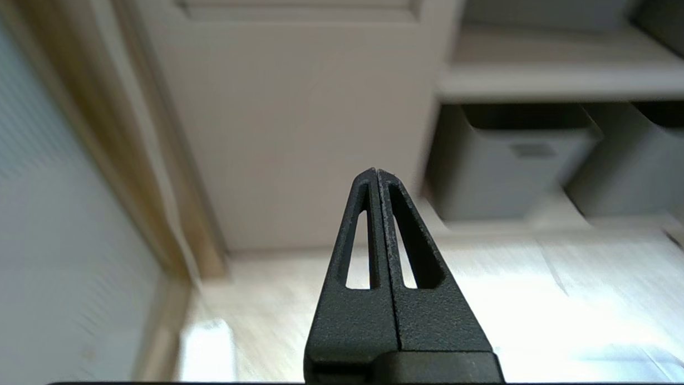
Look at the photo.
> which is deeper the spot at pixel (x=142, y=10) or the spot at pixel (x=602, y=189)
The spot at pixel (x=602, y=189)
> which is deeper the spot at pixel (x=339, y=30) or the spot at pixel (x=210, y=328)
The spot at pixel (x=210, y=328)
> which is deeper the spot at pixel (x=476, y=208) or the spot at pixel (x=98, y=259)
The spot at pixel (x=476, y=208)
